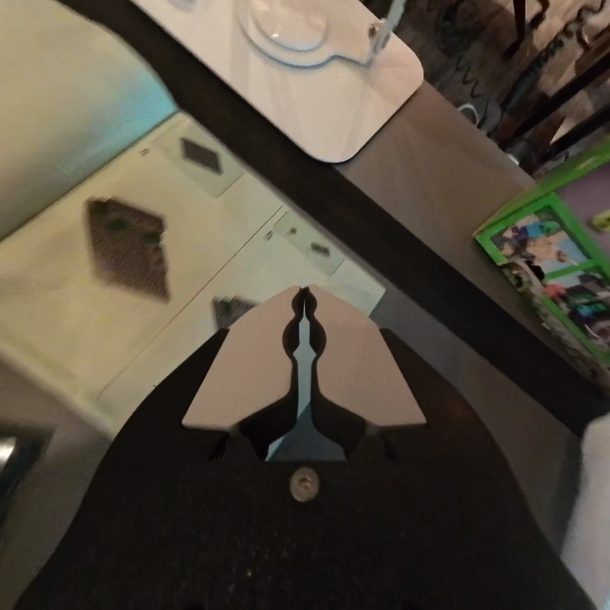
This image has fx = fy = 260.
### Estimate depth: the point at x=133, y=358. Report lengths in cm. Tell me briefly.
The point at x=133, y=358 sits 14.8 centimeters from the camera.

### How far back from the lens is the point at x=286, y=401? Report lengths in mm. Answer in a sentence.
The range from the camera to the point at x=286, y=401 is 70 millimeters.

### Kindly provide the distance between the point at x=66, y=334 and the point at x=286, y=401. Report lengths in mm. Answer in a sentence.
The actual distance between the point at x=66, y=334 and the point at x=286, y=401 is close to 148 millimeters.

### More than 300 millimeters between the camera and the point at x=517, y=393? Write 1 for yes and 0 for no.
0

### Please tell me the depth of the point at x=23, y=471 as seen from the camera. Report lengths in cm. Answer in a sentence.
The camera is separated from the point at x=23, y=471 by 13.1 centimeters.

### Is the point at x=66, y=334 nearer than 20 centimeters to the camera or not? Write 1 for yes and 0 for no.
1

